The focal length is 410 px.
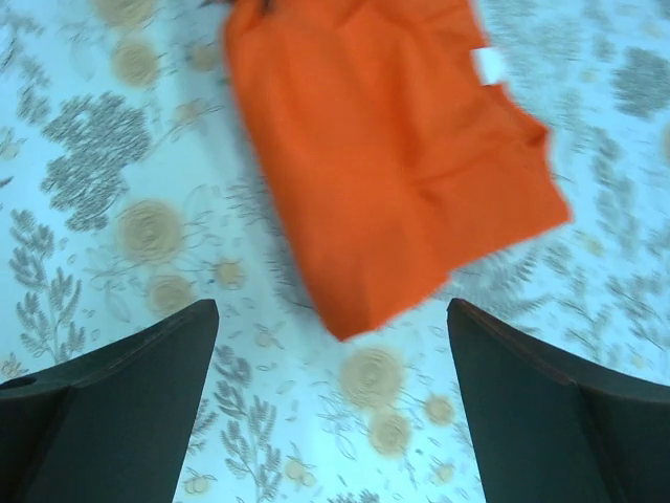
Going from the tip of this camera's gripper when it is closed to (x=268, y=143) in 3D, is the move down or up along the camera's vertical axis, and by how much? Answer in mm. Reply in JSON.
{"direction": "up", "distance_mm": 79}

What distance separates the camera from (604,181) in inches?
12.37

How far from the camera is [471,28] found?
11.38 inches

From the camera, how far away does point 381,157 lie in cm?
24.3

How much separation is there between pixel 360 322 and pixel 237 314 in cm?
8.5

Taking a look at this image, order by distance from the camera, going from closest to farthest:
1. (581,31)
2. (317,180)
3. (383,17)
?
(317,180)
(383,17)
(581,31)

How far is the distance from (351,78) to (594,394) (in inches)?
8.93

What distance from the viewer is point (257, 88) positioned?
213 mm

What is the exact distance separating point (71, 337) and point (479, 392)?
0.781 feet

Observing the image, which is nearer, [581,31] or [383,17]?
[383,17]

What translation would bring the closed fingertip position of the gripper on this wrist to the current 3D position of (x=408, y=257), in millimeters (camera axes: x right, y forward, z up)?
(43, 85, 18)

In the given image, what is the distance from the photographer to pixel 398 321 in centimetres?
28.3

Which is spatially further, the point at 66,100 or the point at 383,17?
the point at 383,17

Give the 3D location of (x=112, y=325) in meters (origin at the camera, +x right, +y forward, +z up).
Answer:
(-0.136, 0.250, -0.042)

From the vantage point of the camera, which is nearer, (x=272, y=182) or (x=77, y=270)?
(x=272, y=182)

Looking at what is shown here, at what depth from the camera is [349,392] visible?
0.906 ft

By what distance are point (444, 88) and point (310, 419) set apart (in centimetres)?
23.8

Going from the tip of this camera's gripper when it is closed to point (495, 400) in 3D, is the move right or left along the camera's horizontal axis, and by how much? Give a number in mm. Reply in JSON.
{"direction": "right", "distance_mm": 43}

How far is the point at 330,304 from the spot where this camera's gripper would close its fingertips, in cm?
8.1

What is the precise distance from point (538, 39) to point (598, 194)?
12.6 cm

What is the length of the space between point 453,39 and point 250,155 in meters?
0.16

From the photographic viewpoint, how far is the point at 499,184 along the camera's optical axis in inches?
11.02

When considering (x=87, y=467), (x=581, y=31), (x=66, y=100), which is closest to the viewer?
(x=87, y=467)

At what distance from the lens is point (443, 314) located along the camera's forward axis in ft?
0.95

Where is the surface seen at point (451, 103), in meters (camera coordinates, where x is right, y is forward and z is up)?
(0.078, 0.276, 0.103)

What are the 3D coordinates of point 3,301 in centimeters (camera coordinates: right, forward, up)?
(-19.5, 23.9, -2.7)

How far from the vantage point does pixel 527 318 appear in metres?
0.30
